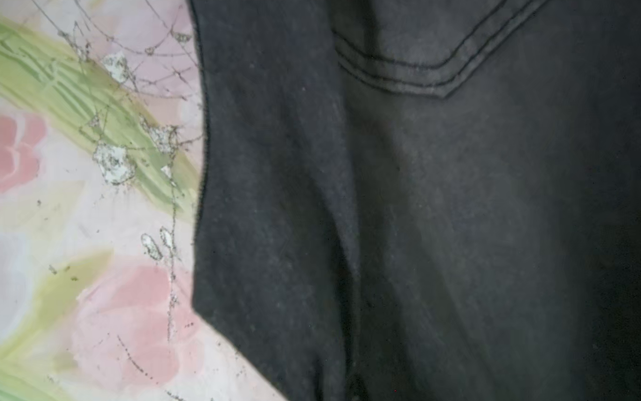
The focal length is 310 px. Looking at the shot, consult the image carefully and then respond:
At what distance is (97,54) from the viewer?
17.7 centimetres

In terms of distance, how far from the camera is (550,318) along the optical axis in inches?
4.68

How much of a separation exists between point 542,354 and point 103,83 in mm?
240

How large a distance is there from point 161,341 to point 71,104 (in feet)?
0.421

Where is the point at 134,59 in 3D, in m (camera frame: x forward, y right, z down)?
(0.172, -0.099, -0.069)

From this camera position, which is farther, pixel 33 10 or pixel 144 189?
pixel 33 10

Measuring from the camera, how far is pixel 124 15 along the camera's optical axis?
0.178m

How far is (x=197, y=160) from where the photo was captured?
0.519 ft

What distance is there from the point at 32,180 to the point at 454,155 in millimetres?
213

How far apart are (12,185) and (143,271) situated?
0.091 m

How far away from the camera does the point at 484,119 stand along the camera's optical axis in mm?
124

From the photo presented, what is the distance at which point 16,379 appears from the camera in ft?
0.508

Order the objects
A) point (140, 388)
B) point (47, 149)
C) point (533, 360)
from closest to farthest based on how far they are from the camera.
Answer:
1. point (533, 360)
2. point (140, 388)
3. point (47, 149)

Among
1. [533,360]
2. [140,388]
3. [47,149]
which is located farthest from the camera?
[47,149]

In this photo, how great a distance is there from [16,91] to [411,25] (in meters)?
0.214

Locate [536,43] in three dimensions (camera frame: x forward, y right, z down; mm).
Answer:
(122, 83, -56)

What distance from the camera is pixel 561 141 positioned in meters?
0.121

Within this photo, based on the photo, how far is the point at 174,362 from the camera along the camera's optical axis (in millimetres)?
145

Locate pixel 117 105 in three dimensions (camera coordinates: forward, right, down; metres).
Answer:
(0.170, -0.107, -0.046)

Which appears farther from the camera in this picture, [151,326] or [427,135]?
[151,326]

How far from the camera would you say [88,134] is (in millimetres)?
171

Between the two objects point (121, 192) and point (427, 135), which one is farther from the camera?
point (121, 192)

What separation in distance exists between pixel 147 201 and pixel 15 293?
0.083 meters
